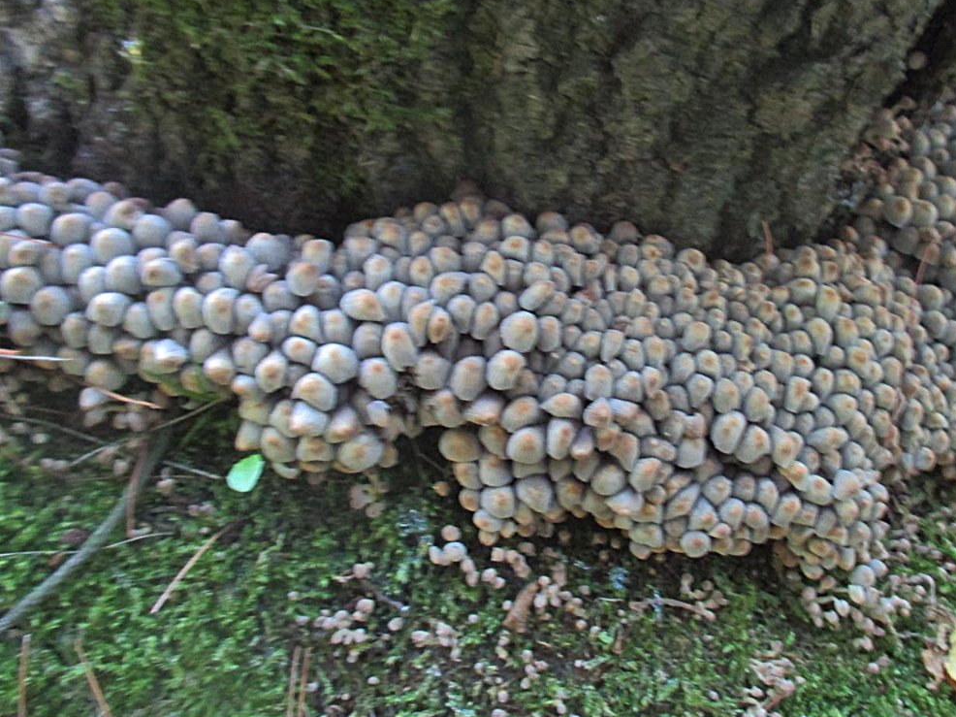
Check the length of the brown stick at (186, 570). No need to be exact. Roughly 0.05m
